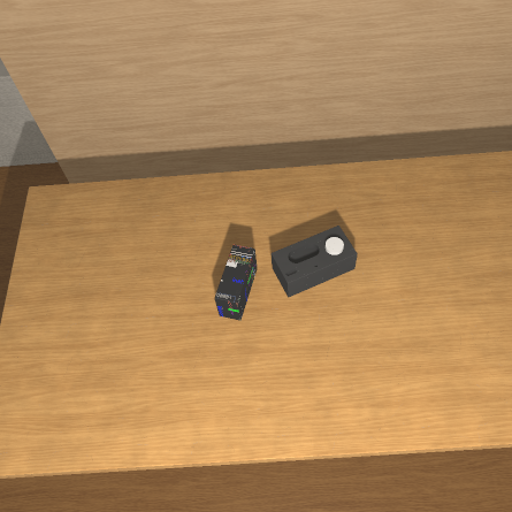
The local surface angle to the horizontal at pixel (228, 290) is 0 degrees.
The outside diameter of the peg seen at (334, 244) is 3.9 centimeters.
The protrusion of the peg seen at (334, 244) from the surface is 1.1 centimeters.
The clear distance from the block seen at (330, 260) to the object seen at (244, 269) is 3.3 centimeters.
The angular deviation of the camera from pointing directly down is 32 degrees.
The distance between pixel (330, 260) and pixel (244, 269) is 18.2 centimeters.
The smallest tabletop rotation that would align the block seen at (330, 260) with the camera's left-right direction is 24 degrees.
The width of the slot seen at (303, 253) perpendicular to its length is 3.4 centimeters.
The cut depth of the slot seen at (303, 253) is 1.6 centimeters.
